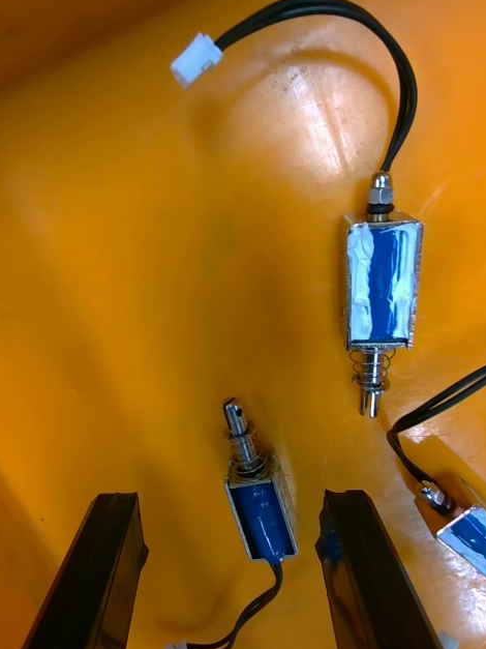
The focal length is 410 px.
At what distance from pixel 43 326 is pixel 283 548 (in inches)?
3.80

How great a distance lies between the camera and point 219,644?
150 mm

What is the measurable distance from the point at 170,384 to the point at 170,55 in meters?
0.09

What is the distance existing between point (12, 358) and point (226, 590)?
0.11 meters

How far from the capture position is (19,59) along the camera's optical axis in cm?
8.8

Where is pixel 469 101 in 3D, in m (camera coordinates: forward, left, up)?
(0.092, -0.052, 0.051)

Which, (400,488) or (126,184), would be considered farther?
(400,488)

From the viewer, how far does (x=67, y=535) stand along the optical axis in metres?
0.14

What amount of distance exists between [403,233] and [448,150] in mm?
28

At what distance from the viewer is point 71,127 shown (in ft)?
0.32

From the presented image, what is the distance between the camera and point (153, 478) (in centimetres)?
13.3

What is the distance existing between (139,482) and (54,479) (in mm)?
29

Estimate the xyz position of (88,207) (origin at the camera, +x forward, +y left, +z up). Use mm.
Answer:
(105, 41, 31)

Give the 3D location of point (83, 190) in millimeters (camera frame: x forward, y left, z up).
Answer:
(103, 42, 35)

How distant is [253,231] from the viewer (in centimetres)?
10.4

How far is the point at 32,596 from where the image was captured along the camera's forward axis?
5.43 inches

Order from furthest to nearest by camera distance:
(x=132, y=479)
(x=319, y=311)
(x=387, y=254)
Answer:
(x=132, y=479), (x=319, y=311), (x=387, y=254)

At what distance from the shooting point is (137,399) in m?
0.12

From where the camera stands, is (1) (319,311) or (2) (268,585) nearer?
(1) (319,311)

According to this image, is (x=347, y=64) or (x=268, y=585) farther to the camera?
(x=268, y=585)

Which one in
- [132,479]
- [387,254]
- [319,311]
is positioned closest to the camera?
[387,254]

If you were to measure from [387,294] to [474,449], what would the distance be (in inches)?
2.50

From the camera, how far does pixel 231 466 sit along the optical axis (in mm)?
124
